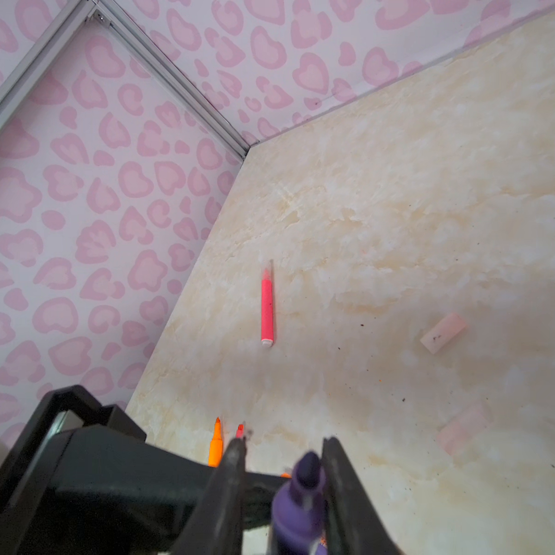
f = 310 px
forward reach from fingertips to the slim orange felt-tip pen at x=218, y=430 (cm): 20.6
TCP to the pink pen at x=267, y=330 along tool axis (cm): 27.2
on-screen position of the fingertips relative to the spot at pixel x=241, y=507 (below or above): above
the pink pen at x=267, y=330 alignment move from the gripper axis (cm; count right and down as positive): (-1.5, 15.2)
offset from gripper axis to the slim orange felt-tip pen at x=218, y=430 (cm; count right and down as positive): (-7.7, 24.7)
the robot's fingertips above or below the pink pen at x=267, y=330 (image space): below
